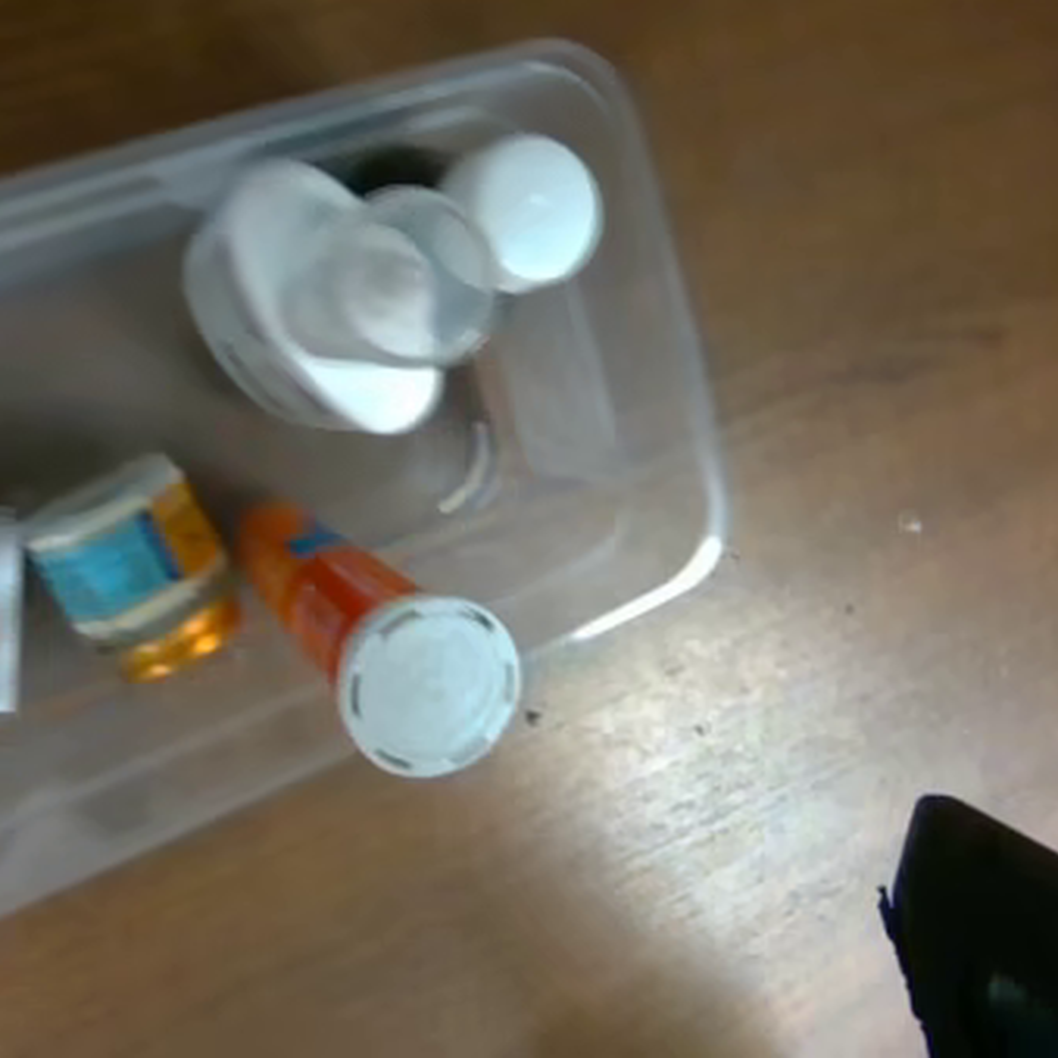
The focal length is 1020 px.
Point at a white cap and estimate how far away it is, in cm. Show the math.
Position in the image: (432, 653)
Opposite edges: (429, 597), (429, 775)
Size in the image = 775 - 597 = 178 px
True size ≈ 3.3 cm
Distance from the camera = focal length · true size / size in the image = 1020 · 3.3 / 178 = 18.9 cm
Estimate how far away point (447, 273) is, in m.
0.18
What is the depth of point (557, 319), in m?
0.34
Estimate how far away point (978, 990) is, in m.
0.08
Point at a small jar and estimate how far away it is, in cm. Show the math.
Position in the image: (126, 553)
Opposite edges: (93, 484), (182, 663)
Size in the image = √((182 - 93)² + (663 - 484)²) = 200 px
True size ≈ 5.2 cm
Distance from the camera = focal length · true size / size in the image = 1020 · 5.2 / 200 = 26.5 cm
